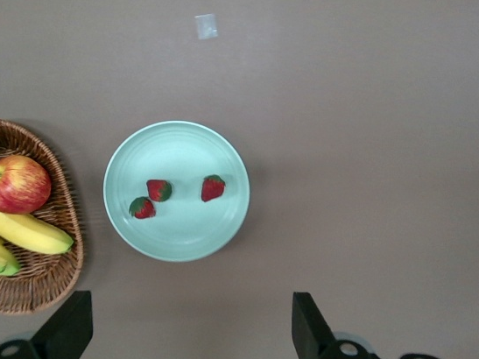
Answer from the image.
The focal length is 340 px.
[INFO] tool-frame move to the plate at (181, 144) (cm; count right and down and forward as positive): (-3.6, -7.1, 31.4)
